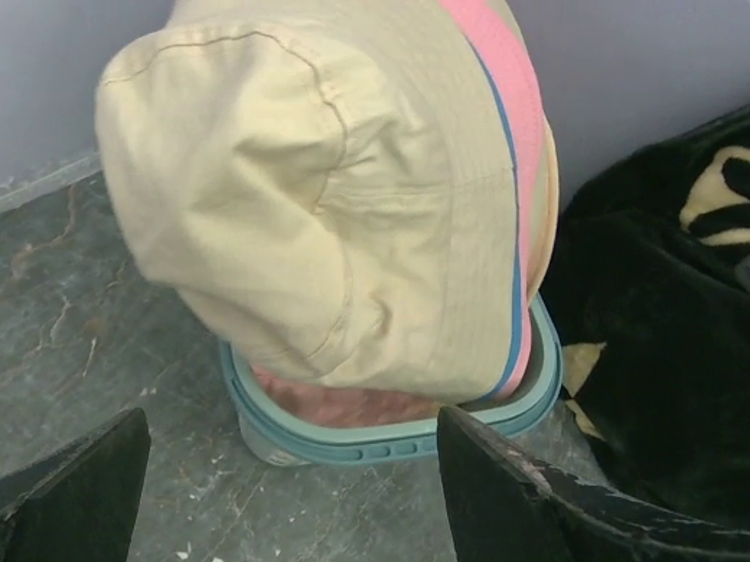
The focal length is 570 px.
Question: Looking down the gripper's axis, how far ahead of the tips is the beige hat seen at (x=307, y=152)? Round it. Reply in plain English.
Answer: Counting only the direction the gripper points, the beige hat seen at (x=307, y=152) is ahead of the jaw tips by 11 cm.

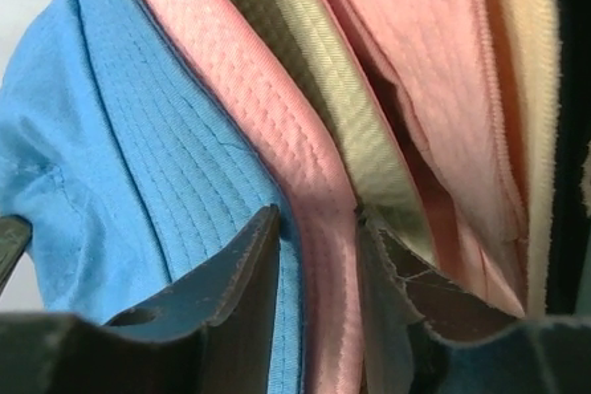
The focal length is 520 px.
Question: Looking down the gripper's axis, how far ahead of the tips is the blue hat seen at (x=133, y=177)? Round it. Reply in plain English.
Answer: Counting only the direction the gripper points, the blue hat seen at (x=133, y=177) is ahead of the jaw tips by 3 cm.

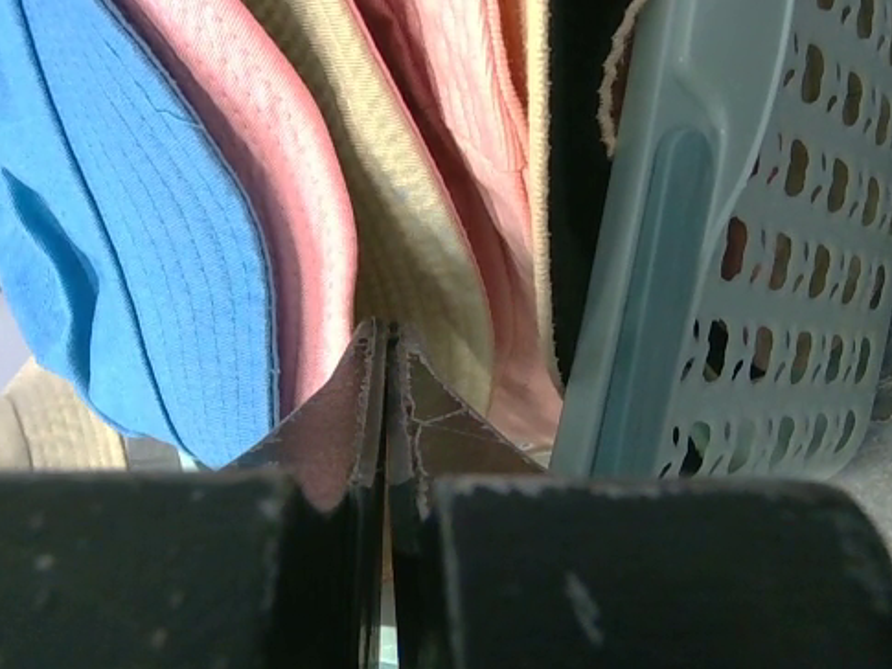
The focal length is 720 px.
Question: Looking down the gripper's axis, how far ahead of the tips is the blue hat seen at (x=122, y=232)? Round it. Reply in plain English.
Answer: Counting only the direction the gripper points, the blue hat seen at (x=122, y=232) is ahead of the jaw tips by 3 cm.

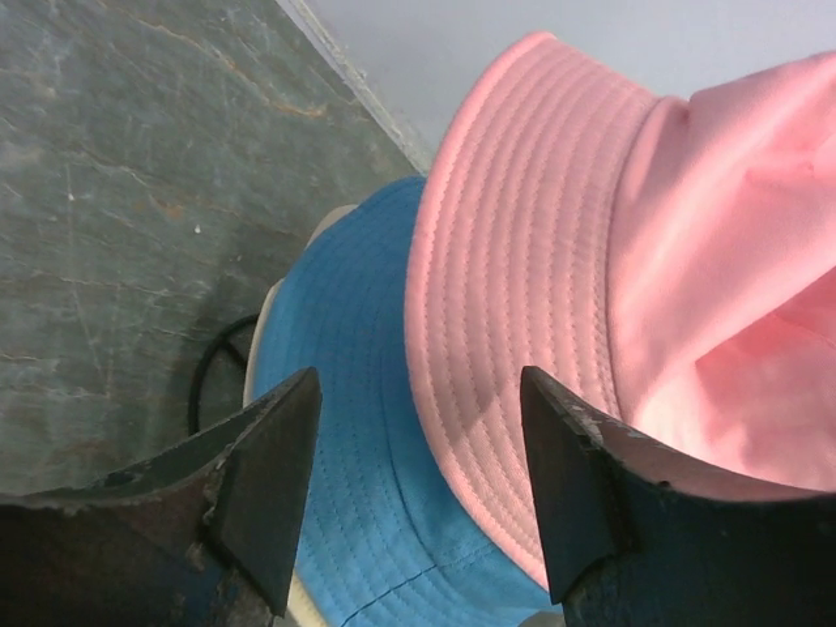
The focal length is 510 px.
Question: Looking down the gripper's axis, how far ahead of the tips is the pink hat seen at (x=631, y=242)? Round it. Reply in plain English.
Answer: Counting only the direction the gripper points, the pink hat seen at (x=631, y=242) is ahead of the jaw tips by 4 cm.

